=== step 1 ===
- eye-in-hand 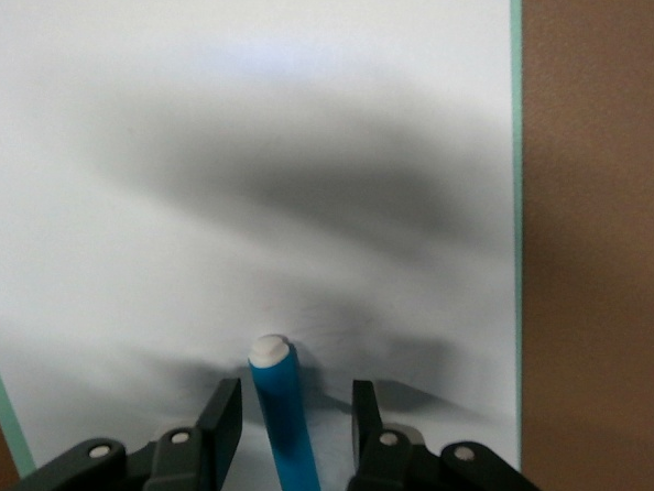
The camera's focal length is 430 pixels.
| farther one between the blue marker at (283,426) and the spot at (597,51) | blue marker at (283,426) |
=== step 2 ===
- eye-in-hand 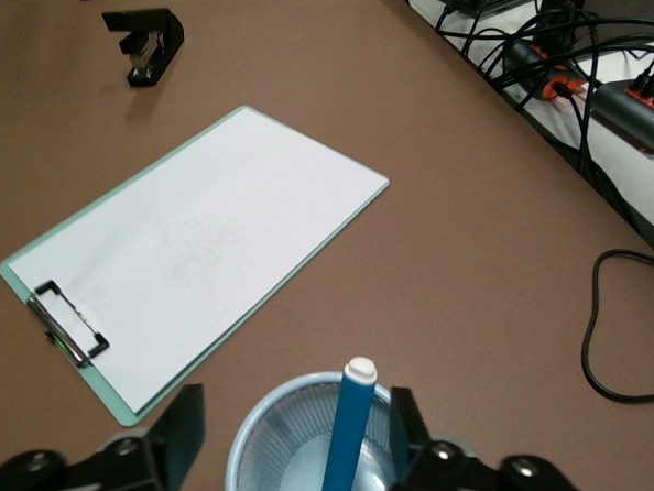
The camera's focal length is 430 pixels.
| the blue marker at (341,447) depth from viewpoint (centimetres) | 19 |
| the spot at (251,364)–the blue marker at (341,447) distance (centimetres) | 13 |
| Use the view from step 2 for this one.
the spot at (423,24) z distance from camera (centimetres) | 62 |
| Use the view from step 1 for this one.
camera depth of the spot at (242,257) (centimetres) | 15 |
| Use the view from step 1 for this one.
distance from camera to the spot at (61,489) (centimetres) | 10 |
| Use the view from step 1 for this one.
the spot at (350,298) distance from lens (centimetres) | 16 |
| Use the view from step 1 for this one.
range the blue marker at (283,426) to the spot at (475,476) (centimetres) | 8 |
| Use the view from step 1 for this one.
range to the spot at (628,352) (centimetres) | 15 |
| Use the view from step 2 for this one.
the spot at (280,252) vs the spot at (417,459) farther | spot at (280,252) |
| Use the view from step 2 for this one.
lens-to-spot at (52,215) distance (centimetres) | 43 |
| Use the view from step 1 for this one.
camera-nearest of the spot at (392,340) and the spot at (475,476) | spot at (475,476) |
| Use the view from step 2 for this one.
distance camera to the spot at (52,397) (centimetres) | 31 |
